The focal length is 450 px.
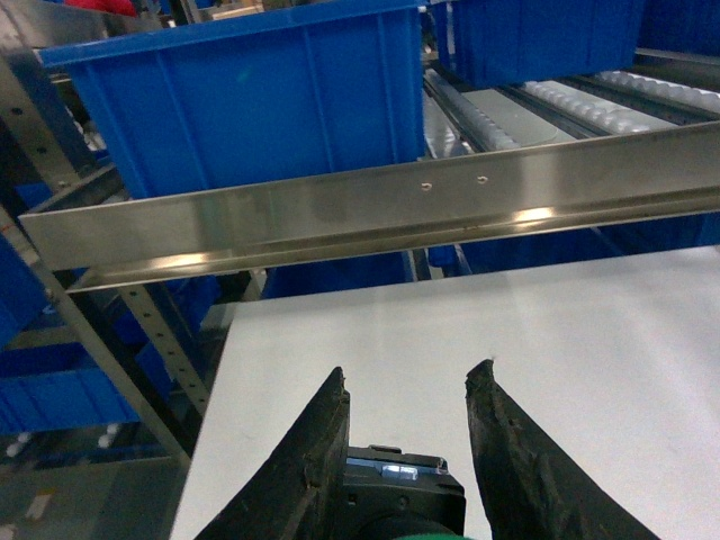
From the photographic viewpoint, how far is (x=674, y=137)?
1.511ft

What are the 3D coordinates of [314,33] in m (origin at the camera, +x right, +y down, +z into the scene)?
(-0.045, -0.221, 0.404)

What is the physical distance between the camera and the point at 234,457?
43.6 cm

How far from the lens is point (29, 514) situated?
116.4cm

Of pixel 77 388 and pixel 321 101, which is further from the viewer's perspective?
pixel 77 388

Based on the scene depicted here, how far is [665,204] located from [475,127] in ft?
0.96

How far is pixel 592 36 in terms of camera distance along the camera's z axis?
86.2 cm

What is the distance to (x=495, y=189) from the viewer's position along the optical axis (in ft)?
1.59

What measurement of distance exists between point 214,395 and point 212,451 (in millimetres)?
69

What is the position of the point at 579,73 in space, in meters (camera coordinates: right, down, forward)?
(0.431, -0.413, 0.899)

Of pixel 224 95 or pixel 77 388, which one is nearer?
pixel 224 95

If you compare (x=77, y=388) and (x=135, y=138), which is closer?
(x=135, y=138)

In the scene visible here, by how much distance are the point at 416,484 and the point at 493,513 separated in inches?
1.96

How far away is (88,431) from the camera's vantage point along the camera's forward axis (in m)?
1.05

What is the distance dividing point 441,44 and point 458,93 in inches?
6.46

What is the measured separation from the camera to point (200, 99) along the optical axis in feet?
1.41

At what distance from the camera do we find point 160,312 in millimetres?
770
